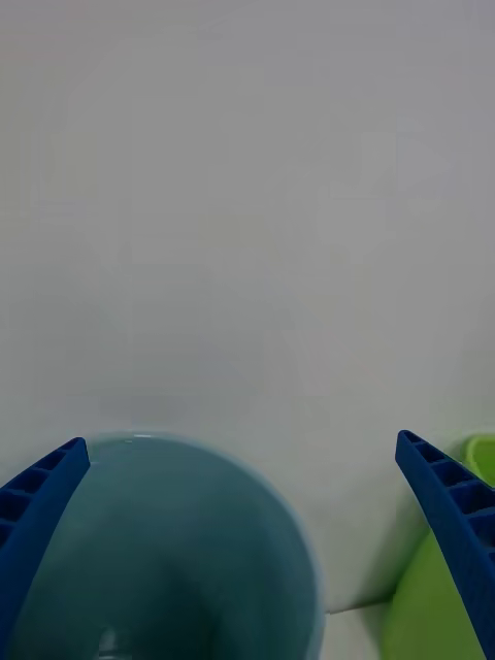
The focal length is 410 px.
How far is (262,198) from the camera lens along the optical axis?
0.752 ft

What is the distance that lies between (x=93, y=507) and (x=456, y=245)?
11.69 inches

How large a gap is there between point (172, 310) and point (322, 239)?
3.96 inches

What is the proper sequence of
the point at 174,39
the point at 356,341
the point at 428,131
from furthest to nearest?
the point at 356,341 > the point at 428,131 > the point at 174,39

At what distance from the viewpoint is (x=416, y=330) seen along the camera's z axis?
294 millimetres

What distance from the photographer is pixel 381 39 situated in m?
0.218

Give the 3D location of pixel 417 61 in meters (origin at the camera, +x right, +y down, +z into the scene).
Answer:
(0.096, -0.153, 0.226)

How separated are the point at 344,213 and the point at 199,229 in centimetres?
8.9

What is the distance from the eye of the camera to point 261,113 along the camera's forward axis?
214 mm

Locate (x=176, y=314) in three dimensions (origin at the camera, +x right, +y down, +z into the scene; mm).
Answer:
(-41, -11, 241)

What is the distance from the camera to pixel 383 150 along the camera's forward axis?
0.238 m

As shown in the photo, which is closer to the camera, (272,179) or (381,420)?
(272,179)

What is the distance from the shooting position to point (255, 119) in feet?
0.703

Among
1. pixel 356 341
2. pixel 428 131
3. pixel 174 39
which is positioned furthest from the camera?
pixel 356 341

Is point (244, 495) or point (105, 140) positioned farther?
point (244, 495)

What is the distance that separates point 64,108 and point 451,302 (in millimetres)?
270

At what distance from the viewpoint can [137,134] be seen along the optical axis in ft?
0.666

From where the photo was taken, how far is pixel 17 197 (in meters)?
0.200

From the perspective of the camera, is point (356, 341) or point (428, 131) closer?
point (428, 131)

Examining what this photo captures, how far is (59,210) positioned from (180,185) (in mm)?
64

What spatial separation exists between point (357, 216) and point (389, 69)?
80 millimetres

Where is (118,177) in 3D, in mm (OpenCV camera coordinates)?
(-66, -79, 208)

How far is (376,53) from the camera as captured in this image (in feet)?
0.720
